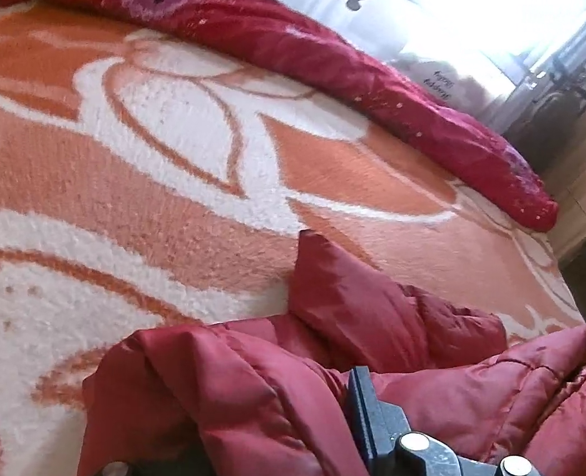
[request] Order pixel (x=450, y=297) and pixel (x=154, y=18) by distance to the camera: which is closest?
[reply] Pixel (x=450, y=297).
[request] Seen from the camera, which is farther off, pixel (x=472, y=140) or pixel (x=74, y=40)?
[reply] Pixel (x=472, y=140).
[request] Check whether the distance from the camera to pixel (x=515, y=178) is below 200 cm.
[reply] Yep.
